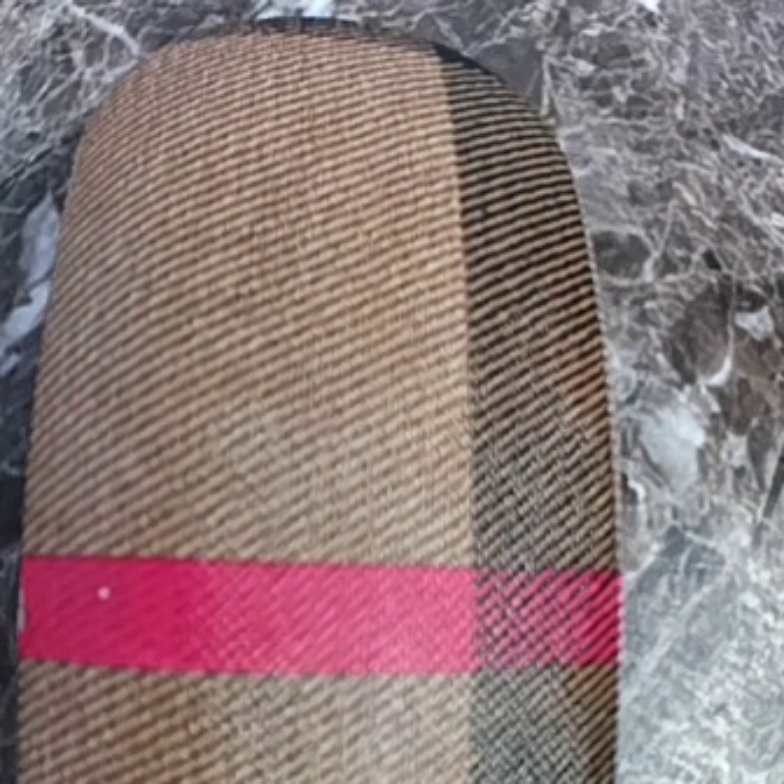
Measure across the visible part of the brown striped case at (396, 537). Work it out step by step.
Real size ≈ 5.6 cm
Endpoints: (24, 537), (614, 537)
Size in pixels = 614 - 24 = 590 px
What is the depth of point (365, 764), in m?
0.07
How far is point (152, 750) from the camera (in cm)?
6.4
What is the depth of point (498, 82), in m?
0.08
